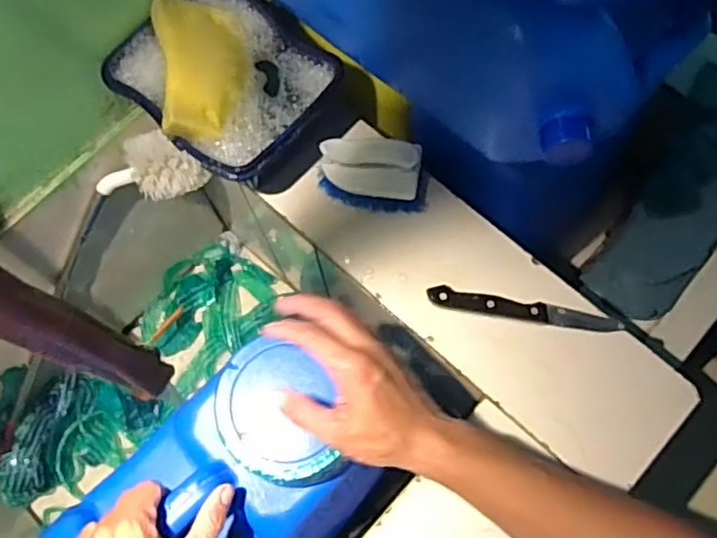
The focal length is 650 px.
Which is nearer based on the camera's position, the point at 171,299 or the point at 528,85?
the point at 528,85

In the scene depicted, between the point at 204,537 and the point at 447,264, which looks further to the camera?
the point at 447,264

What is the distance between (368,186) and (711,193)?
467 millimetres

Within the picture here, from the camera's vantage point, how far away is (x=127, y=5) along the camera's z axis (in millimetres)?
628

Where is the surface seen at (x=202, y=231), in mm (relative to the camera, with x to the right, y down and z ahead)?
(-261, -62, 1083)

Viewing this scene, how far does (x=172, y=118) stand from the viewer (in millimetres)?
581

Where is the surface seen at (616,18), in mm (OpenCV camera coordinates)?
(177, -171, 443)

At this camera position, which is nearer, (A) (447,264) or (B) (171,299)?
(A) (447,264)

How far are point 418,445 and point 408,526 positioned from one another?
154 millimetres

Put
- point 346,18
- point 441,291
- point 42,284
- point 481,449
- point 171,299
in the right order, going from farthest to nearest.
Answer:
point 171,299
point 42,284
point 441,291
point 346,18
point 481,449

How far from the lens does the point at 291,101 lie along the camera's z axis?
2.008 feet

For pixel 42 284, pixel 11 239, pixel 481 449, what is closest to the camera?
pixel 481 449

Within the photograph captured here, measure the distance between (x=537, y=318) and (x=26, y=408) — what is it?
0.707 metres

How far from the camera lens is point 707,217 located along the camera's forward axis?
31.23 inches

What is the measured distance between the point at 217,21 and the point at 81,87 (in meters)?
0.155

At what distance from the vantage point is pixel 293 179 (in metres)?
0.664

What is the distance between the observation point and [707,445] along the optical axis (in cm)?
78.2

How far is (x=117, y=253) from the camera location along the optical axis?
1.035m

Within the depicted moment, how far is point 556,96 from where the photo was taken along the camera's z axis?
47.5 cm

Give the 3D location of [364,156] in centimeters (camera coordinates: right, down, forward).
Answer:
(0.6, -10.5, 60.5)

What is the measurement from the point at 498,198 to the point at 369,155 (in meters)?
0.238

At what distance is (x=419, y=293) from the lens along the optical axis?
620mm

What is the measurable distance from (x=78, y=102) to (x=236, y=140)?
19.3 centimetres
